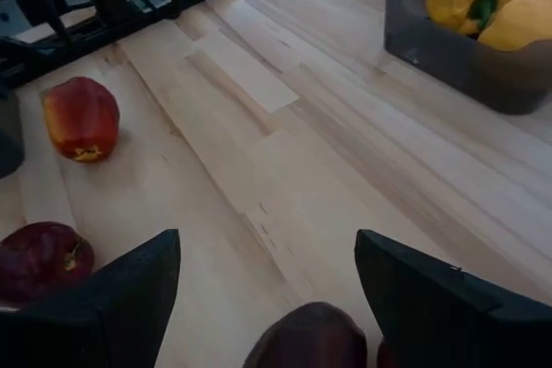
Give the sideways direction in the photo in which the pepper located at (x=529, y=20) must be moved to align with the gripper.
left

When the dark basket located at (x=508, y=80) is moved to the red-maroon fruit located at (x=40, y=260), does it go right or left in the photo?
left

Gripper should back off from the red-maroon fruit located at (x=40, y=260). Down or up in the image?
up

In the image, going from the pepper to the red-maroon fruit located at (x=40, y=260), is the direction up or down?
down

